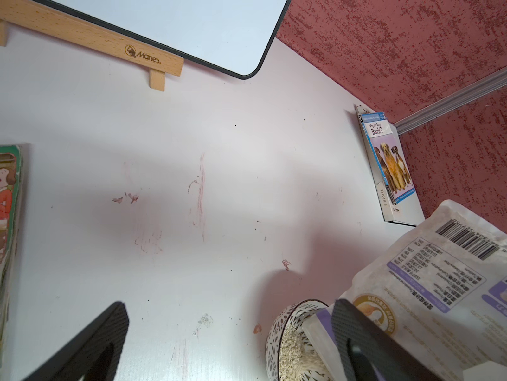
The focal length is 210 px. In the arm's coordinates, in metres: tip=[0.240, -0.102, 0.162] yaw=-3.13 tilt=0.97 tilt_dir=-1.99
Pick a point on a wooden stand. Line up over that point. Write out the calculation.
Wooden stand: at (26, 13)
Where the gripper would land: (152, 293)
Gap right in the picture ≈ -0.143 m
Gap up in the picture ≈ 0.211 m
Picture right, in the arm's axes = (cos(yaw), sin(yaw)) = (cos(-3.13), sin(-3.13)) = (-1.000, -0.012)
Picture up, in the arm's axes = (-sin(yaw), cos(yaw)) = (0.012, -1.000)
Move = gap right · picture right + gap up · picture up = -0.143 · (-1.000, -0.012) + 0.211 · (0.012, -1.000) = (0.146, -0.209) m
New position = tip + move = (0.240, -0.102) + (0.146, -0.209) = (0.386, -0.311) m
Length of the move = √(0.146² + (-0.209)²) = 0.255 m
Lined up before the move (within 0.02 m)? 0.255 ≥ 0.02, so no
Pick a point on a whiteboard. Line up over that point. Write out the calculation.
Whiteboard: at (218, 33)
Where the gripper would land: (152, 293)
Gap right in the picture ≈ 0.024 m
Gap up in the picture ≈ 0.272 m
Picture right, in the arm's axes = (cos(yaw), sin(yaw)) = (cos(-3.13), sin(-3.13)) = (-1.000, -0.012)
Picture up, in the arm's axes = (-sin(yaw), cos(yaw)) = (0.012, -1.000)
Move = gap right · picture right + gap up · picture up = 0.024 · (-1.000, -0.012) + 0.272 · (0.012, -1.000) = (-0.021, -0.272) m
New position = tip + move = (0.240, -0.102) + (-0.021, -0.272) = (0.219, -0.374) m
Length of the move = √((-0.021)² + (-0.272)²) = 0.273 m
Lined up before the move (within 0.02 m)? 0.273 ≥ 0.02, so no
